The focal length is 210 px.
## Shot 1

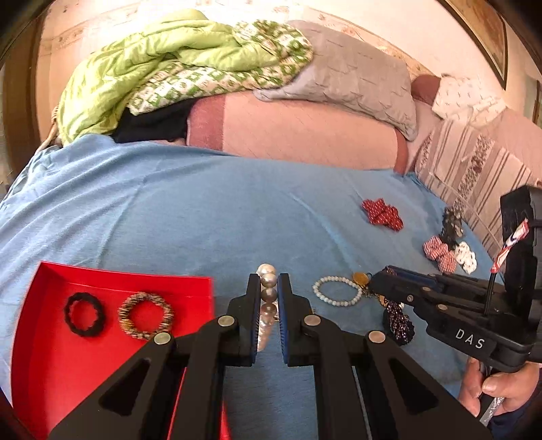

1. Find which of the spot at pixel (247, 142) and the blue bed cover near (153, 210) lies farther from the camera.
The spot at pixel (247, 142) is the more distant one.
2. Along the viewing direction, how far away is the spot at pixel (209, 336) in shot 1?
The depth is 0.070 meters.
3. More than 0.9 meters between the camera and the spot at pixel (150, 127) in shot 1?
No.
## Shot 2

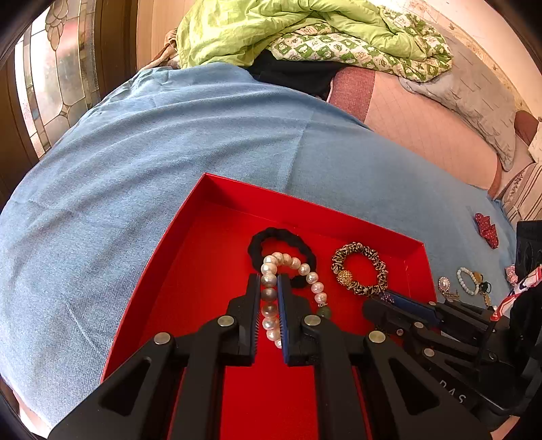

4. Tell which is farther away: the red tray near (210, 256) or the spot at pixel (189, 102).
The spot at pixel (189, 102) is further away.
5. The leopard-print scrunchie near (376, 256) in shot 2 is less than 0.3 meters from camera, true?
Yes.
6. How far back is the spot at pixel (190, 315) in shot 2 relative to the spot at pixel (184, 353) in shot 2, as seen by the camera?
The spot at pixel (190, 315) in shot 2 sits 0.066 meters further back.
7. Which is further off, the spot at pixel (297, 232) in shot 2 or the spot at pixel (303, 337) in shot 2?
It's the spot at pixel (297, 232) in shot 2.
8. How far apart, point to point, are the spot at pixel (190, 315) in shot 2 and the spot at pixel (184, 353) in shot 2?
~0.071 meters
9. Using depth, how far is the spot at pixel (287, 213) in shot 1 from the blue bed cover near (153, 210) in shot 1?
approx 0.231 meters
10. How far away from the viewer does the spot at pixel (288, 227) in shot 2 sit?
Estimated at 0.194 meters.
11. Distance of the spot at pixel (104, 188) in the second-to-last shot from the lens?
Roughly 0.304 meters from the viewpoint.
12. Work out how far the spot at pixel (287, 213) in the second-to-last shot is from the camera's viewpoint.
Somewhere near 0.365 meters.
